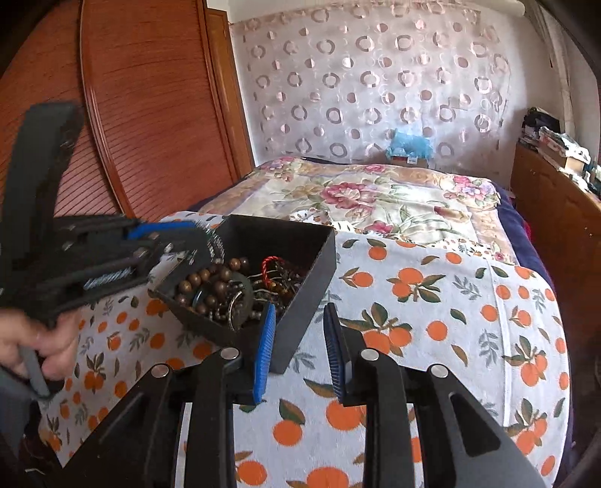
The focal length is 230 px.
**What's the camera's distance to the black box? A rough figure will do. Reply in plain English.**
From the look of it, the black box is 195 mm from the camera.

**I want to know how far the spot at pixel <432, 268> is from the spot at pixel <206, 374>. A rough figure will do. Reply in plain English.**
In the real scene, the spot at pixel <432, 268> and the spot at pixel <206, 374> are separated by 239 mm, point to point.

